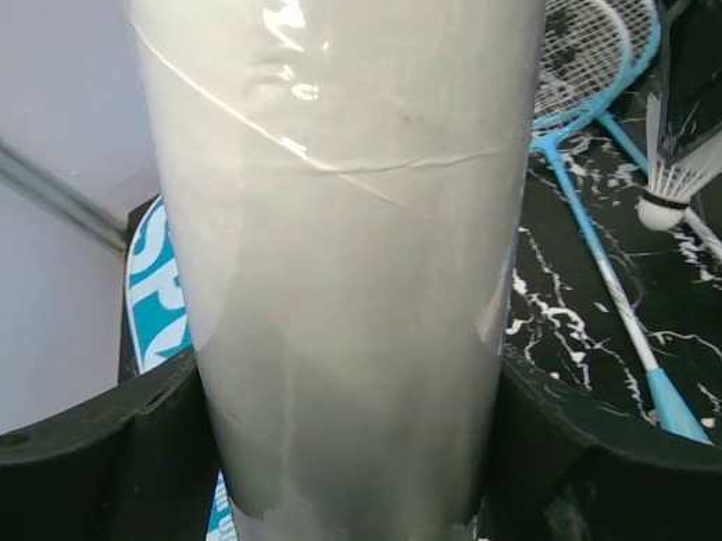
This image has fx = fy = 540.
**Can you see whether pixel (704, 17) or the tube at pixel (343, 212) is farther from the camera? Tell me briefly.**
Pixel (704, 17).

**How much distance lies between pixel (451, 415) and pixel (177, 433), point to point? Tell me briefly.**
Close to 0.049 m.

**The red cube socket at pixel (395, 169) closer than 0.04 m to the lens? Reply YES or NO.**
I can't see the red cube socket here.

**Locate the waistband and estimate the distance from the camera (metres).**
The camera can't see the waistband from here.

